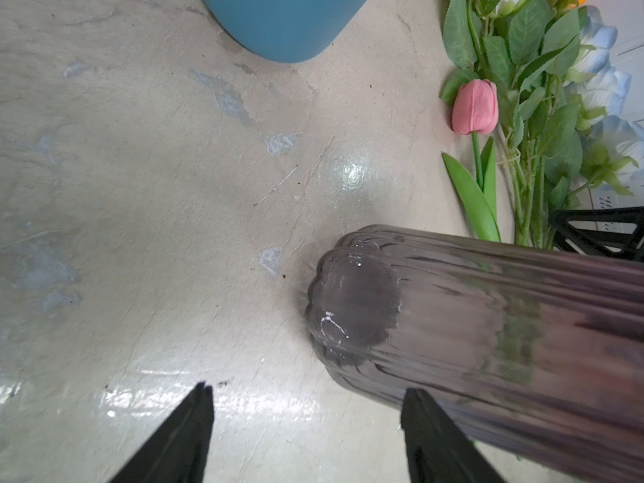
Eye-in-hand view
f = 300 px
[request] how much sideways and how much vertical for the gripper to target the blue vase
In millimeters, please. Count left and up as positive.
[reply] (+13, +112)
[request] how much sideways and how much vertical for the gripper to target the pink tulip
In millimeters, please. Use signs: + is left and up.
[reply] (-141, +62)
